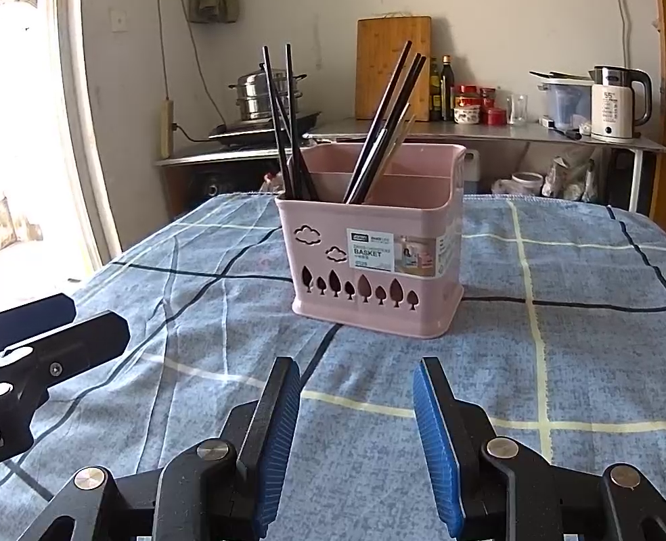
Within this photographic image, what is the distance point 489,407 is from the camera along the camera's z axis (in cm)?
24.5

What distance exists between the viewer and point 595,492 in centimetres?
6.2

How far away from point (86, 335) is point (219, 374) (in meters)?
0.18

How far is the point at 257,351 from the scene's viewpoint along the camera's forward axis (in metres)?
0.33

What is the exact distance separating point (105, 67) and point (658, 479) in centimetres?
166.5

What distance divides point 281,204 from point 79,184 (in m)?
1.31

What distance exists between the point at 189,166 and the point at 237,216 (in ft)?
3.63

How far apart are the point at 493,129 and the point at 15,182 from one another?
12.169 feet

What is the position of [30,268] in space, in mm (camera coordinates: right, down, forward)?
(-2224, -11, 2473)

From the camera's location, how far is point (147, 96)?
1391 mm

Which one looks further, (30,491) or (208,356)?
(208,356)

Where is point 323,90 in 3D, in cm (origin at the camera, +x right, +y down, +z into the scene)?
(-4.5, -77.2, 167.9)

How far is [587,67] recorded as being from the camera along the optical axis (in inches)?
49.81

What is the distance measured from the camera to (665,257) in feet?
1.26

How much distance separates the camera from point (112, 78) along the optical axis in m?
1.23

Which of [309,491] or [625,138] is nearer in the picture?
[309,491]

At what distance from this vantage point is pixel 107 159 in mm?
1295

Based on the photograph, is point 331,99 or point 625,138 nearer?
point 625,138

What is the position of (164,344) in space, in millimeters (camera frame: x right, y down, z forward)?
(-149, 65, 343)

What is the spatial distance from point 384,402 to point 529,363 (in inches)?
4.36

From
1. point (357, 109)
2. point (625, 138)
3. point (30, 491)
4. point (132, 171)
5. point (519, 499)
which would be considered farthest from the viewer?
point (357, 109)

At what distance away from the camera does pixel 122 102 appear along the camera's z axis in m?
1.30

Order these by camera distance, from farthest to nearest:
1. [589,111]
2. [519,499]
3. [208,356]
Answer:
[589,111]
[208,356]
[519,499]
